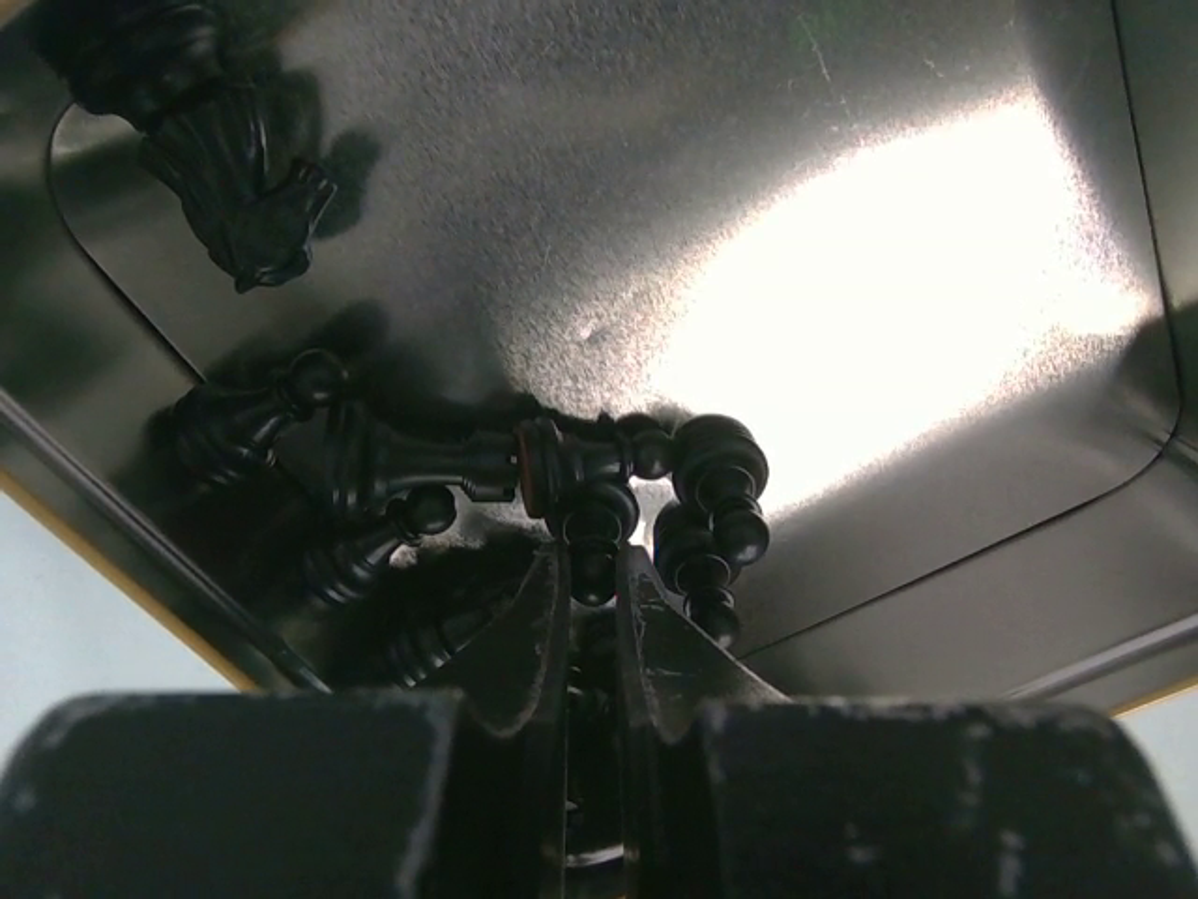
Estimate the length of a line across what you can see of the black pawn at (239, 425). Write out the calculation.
Real size ≈ 3.1 cm
Opposite edges: (177, 446), (339, 394)
Size in pixels = sqrt((339 - 177)^2 + (446 - 394)^2) = 170 px
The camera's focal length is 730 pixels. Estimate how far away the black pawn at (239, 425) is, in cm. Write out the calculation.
Distance from the camera = focal length * real size / size in pixels = 730 * 3.1 / 170 = 13.3 cm
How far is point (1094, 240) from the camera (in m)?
0.144
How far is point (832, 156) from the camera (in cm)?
13.5
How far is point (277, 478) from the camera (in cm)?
15.6
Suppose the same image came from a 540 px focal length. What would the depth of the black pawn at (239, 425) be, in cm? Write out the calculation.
Distance from the camera = focal length * real size / size in pixels = 540 * 3.1 / 170 = 9.8 cm
